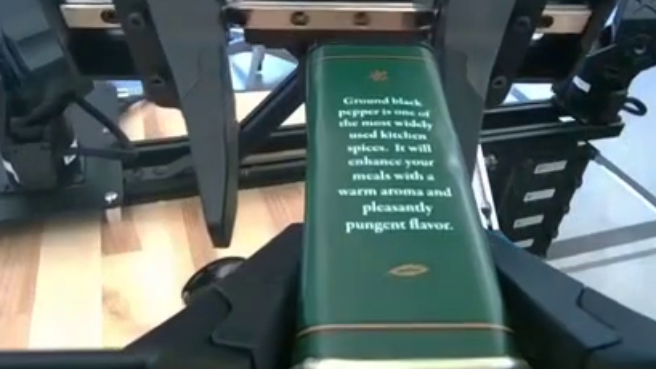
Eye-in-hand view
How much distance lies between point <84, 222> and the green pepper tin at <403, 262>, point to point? 425 millimetres
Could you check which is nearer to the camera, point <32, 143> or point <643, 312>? Point <32, 143>
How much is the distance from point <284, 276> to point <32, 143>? 387 millimetres
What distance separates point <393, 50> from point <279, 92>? 345 millimetres
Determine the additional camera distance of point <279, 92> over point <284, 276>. 371 millimetres
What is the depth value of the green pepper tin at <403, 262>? 75 millimetres
